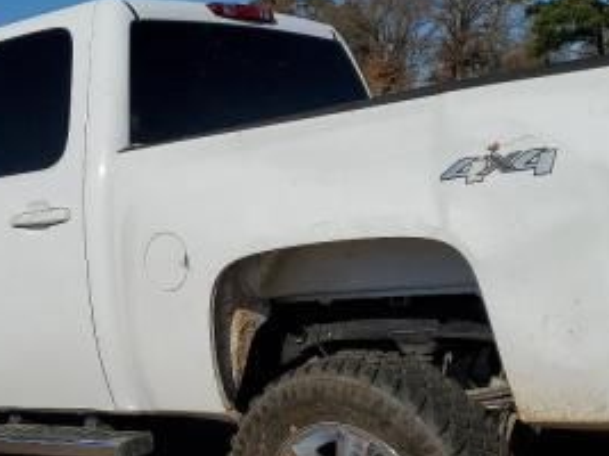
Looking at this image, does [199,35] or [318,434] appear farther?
[199,35]

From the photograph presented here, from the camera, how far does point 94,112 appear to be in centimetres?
398

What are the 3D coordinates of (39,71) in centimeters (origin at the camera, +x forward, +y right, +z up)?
(429, -100, 59)

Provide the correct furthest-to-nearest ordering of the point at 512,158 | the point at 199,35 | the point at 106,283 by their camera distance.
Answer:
the point at 199,35
the point at 106,283
the point at 512,158

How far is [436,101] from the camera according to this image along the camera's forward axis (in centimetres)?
314

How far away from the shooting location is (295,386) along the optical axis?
346 centimetres

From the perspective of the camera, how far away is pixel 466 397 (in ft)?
10.9

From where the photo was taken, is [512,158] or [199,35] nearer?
[512,158]

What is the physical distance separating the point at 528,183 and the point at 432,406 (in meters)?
0.70

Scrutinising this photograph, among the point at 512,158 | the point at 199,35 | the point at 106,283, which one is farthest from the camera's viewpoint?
the point at 199,35

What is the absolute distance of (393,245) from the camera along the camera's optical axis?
3.51 meters

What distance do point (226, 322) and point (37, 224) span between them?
32.2 inches

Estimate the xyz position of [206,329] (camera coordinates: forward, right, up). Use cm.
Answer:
(361, -31, -32)

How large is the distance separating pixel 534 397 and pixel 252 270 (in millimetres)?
1032

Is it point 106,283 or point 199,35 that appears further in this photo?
point 199,35

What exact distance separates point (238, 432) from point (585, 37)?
61.6 metres

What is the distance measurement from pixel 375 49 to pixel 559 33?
20.9 m

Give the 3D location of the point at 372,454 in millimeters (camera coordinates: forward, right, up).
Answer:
(3348, 203, -674)

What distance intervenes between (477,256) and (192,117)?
1600mm

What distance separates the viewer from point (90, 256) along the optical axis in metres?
3.83

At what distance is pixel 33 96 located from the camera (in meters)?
4.27

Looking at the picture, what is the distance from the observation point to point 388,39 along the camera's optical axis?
181 feet

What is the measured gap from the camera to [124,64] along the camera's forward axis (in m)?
4.09
